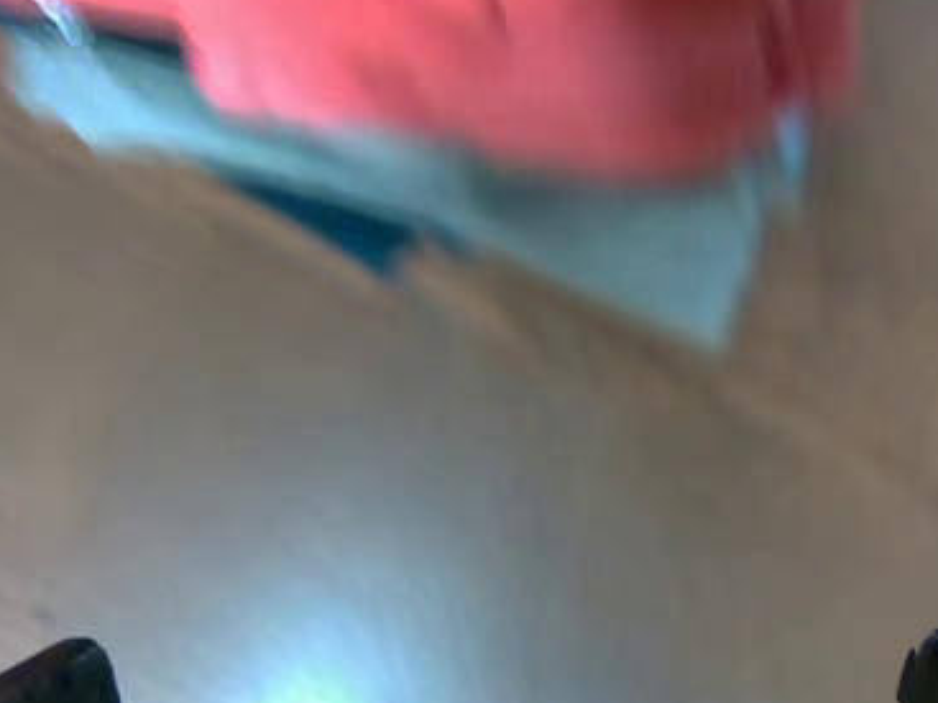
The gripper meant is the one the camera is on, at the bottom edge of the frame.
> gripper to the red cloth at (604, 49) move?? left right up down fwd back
right 2.4 centimetres, up 5.6 centimetres, forward 15.7 centimetres
